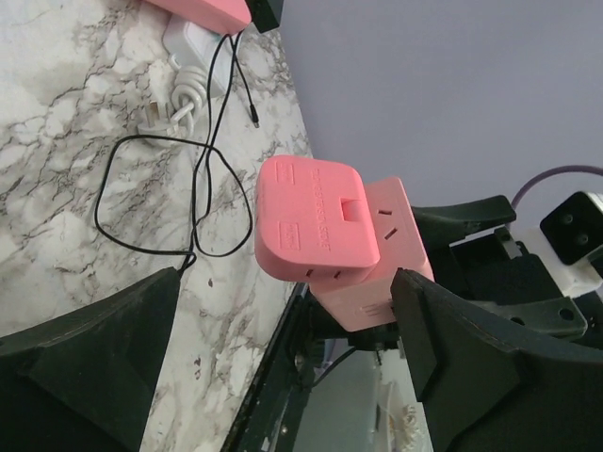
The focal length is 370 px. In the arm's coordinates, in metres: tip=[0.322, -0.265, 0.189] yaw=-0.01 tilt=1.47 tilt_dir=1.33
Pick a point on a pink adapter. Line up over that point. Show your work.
Pink adapter: pixel (315, 231)
Spot straight below the gripper: (17, 314)
Offset right in the picture ≈ 0.007 m
Offset up in the picture ≈ 0.021 m
Picture right, in the arm's axes = (cos(yaw), sin(yaw)) = (cos(-0.01), sin(-0.01)) = (1.000, -0.010)
Picture up, in the arm's axes = (-sin(yaw), cos(yaw)) = (0.010, 1.000)
Move = offset right × picture right + offset up × picture up = 0.007 × (1.000, -0.010) + 0.021 × (0.010, 1.000) = (0.007, 0.021) m
Goal = tip + move = (0.322, -0.265) + (0.007, 0.021) = (0.329, -0.244) m
Length of the move = √(0.007² + 0.021²) = 0.022 m
Lined up already (within 0.02 m)? 0.022 ≥ 0.02, so no
